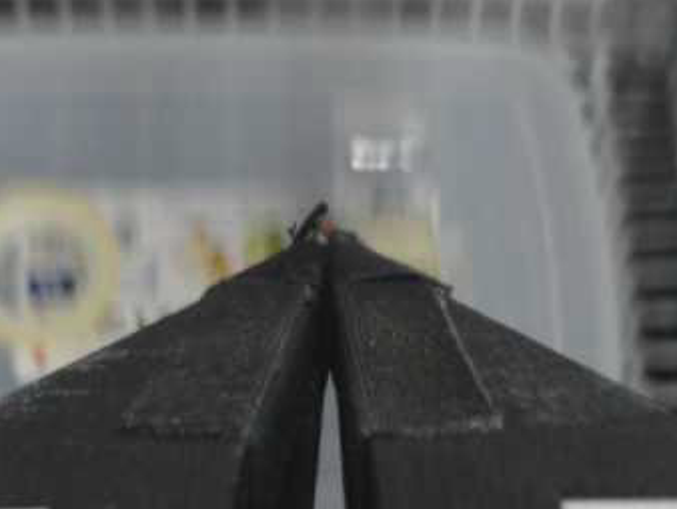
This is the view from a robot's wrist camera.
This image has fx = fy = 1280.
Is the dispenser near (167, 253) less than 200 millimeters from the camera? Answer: no
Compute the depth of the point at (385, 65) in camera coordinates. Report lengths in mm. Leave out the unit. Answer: 370
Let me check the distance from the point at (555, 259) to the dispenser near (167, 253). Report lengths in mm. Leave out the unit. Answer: 107
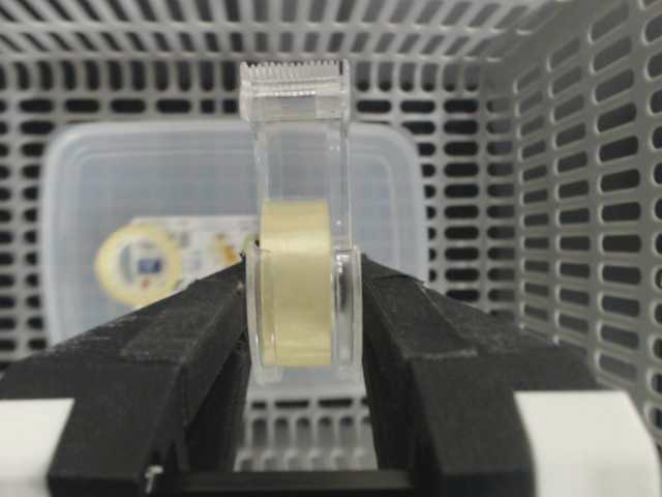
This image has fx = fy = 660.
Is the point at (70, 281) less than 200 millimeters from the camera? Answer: no
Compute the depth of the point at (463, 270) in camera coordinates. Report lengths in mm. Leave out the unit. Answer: 457
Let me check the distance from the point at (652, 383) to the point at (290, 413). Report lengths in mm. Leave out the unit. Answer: 226
